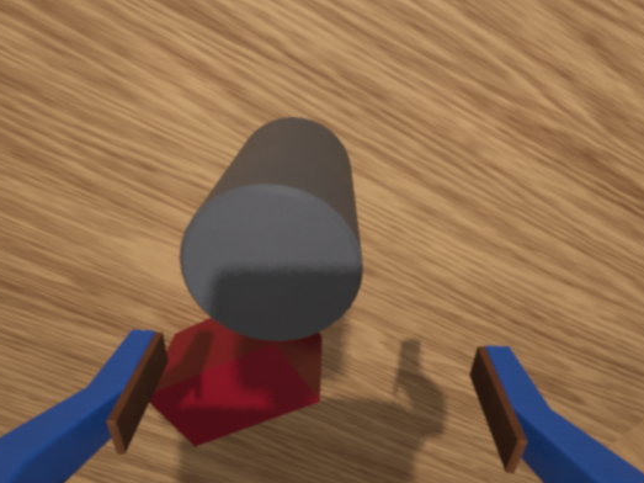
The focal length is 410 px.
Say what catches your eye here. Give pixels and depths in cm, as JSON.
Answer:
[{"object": "block", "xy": [234, 380], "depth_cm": 16.2}, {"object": "cylinder", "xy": [277, 235], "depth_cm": 9.3}]

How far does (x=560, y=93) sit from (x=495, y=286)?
0.08 metres

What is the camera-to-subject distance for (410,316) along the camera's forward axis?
19.3 centimetres

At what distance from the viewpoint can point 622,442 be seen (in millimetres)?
232

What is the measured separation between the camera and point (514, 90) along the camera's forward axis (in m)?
0.14

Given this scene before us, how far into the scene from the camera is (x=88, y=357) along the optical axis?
210 mm

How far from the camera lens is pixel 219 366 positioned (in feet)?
0.52

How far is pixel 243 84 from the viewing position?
0.478ft

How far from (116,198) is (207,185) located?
3.9 cm

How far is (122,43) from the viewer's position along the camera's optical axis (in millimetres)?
140

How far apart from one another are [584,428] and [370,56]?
22.2cm

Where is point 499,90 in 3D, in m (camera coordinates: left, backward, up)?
(-0.062, -0.145, 0.053)

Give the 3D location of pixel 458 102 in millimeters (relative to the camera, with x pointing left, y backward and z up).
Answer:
(-48, -147, 49)

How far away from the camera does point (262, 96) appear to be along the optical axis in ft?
0.48
